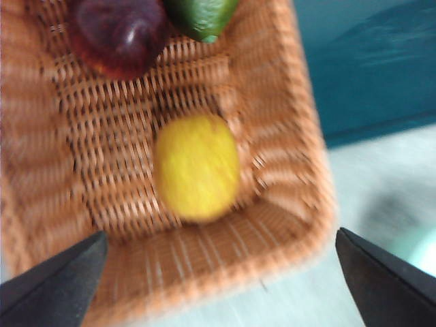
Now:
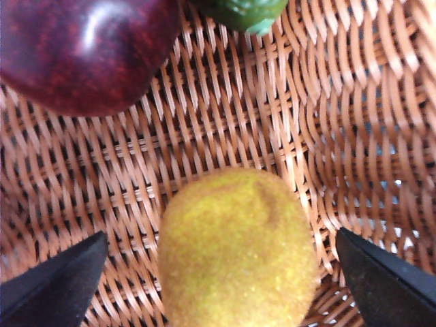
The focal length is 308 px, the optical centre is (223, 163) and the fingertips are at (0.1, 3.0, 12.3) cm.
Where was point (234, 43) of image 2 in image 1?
[197, 51]
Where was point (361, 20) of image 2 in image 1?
[262, 38]
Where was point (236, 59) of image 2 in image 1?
[198, 60]
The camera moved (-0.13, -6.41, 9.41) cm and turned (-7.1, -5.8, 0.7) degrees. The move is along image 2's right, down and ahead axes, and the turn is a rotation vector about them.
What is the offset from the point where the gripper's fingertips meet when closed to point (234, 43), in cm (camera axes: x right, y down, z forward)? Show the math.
Same point in image 1: (197, 51)
Lens distortion: small
With the camera's turn undone = (197, 51) rotated by (7.1, 5.8, -0.7) degrees = (226, 6)
Disparity in y = 6 - 43 = -37 px
Pixels from centre = 6 - 163 = -157 px
Depth = (focal length × move down - pixels from centre × move ahead) / disparity = (308 × (-6.41) - (-157) × 9.41) / (-37) = (-1974.28 - (-1477.37)) / (-37) = -496.91 / (-37) = 13.4 cm
Right of the camera = (x - centre x) × depth / focal length = (234 - 223) × 13.4 / 308 = 0.5 cm
Down from the camera = (y - centre y) × depth / focal length = (43 - 163) × 13.4 / 308 = -5.2 cm
From the fingertips = (right, down, depth) - fingertips = (0.5, -5.2, 13.4) - (0.1, 3.0, 12.3) = (0.4, -8.2, 1.1) cm
Would the fingertips close on that exact spot? no
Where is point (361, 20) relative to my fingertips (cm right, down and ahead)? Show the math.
Same point in image 1: (262, 38)
Lens distortion: small
With the camera's turn undone = (262, 38) rotated by (7.1, 5.8, -0.7) degrees = (296, -13)
Disparity in x = 296 - 361 = -65 px
Pixels from centre = 296 - 223 = 73 px
Depth = (focal length × move right - pixels from centre × move ahead) / disparity = (308 × (-0.13) - 73 × 9.41) / (-65) = (-40.04 - 686.93) / (-65) = -726.97 / (-65) = 11.2 cm
Right of the camera = (x - centre x) × depth / focal length = (361 - 223) × 11.2 / 308 = 5.0 cm
Down from the camera = (y - centre y) × depth / focal length = (20 - 163) × 11.2 / 308 = -5.2 cm
From the fingertips = (right, down, depth) - fingertips = (5.0, -5.2, 11.2) - (0.1, 3.0, 12.3) = (4.9, -8.2, -1.1) cm
Would the fingertips close on that exact spot? no
